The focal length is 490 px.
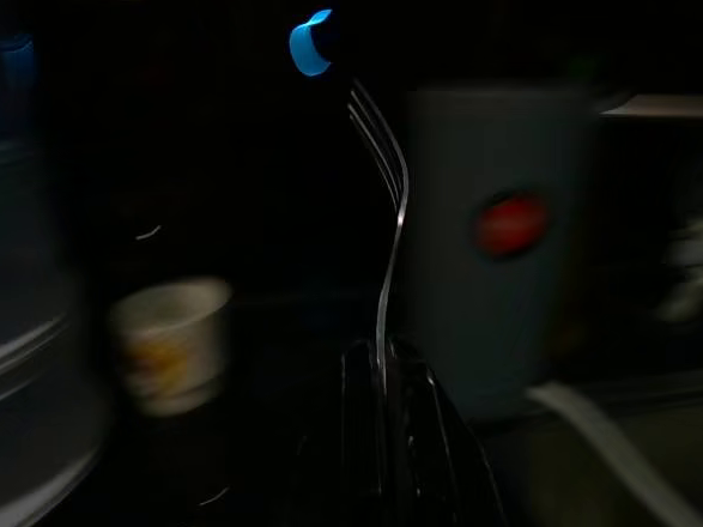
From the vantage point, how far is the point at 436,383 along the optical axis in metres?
0.085

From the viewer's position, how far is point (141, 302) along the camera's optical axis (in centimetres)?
41.4

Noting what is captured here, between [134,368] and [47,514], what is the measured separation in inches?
4.40

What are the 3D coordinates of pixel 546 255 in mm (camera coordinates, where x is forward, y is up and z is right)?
(331, 5, 132)

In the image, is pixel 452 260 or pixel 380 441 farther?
pixel 452 260

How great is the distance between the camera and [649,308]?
517mm

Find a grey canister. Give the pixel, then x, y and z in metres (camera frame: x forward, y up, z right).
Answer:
(496, 276), at (0.334, -0.008, 0.099)

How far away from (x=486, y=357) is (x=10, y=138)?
0.334 metres

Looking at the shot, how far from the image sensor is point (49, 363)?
0.301 metres

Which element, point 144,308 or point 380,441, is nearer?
point 380,441

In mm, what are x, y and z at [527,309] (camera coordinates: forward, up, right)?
(346, -33, 124)

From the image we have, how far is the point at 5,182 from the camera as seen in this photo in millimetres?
261

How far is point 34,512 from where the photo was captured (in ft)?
0.956

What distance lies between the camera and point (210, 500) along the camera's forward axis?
31.5 cm

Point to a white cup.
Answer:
[173, 334]

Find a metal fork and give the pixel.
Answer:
[401,209]

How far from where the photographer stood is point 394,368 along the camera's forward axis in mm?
88

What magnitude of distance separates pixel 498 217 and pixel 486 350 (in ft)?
0.333

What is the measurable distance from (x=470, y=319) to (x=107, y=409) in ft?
0.925

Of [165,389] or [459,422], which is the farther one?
[165,389]
